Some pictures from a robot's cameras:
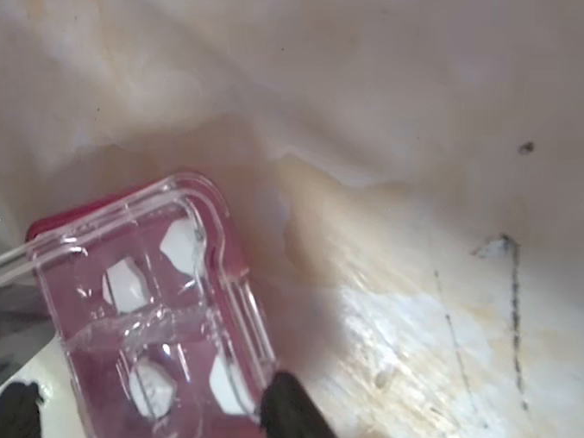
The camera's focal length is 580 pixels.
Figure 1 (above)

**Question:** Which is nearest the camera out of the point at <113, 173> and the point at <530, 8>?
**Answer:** I'd say the point at <530, 8>.

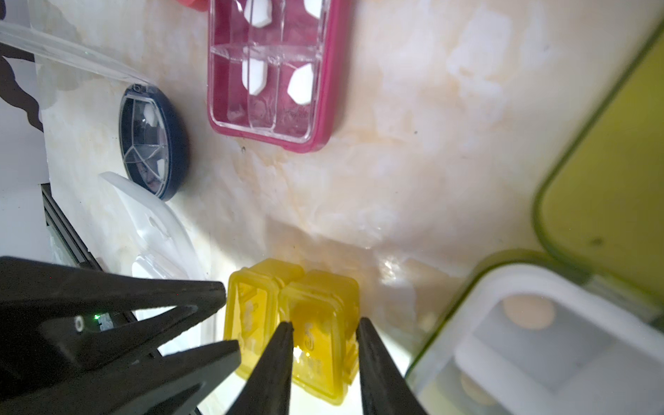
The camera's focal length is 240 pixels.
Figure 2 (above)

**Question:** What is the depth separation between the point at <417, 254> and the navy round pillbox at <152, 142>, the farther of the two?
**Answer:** Roughly 62 millimetres farther from the camera.

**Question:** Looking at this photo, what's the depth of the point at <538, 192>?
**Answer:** That's 70 millimetres.

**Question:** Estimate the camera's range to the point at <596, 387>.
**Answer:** The depth is 71 millimetres.

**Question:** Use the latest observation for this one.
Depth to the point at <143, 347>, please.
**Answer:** Roughly 110 millimetres from the viewpoint.

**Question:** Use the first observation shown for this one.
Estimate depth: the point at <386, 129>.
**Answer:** It's about 140 millimetres away.

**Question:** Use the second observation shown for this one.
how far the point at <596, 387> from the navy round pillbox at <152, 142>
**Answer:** Estimated: 229 millimetres.

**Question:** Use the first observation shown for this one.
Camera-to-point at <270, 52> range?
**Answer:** Maybe 142 millimetres.

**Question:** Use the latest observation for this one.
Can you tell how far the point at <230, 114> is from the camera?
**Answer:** Looks like 114 millimetres.

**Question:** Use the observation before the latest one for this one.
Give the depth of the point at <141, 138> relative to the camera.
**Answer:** About 157 millimetres from the camera.

